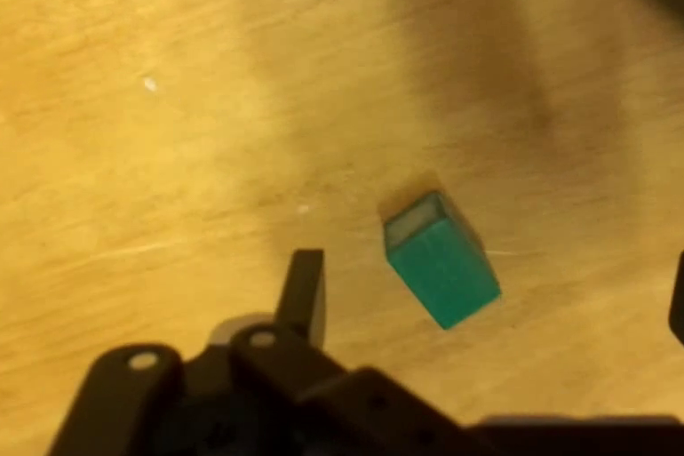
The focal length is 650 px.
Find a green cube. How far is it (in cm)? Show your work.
Location: (435, 254)
Opposite edges: (403, 211), (478, 310)
Apparent size = √((478 - 403)² + (310 - 211)²) = 124 px
Physical size ≈ 4.9 cm
Depth = focal length × physical size / apparent size = 650 × 4.9 / 124 = 25.7 cm
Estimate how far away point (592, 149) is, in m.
0.264
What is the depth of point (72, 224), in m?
0.268
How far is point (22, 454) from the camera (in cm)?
30.5
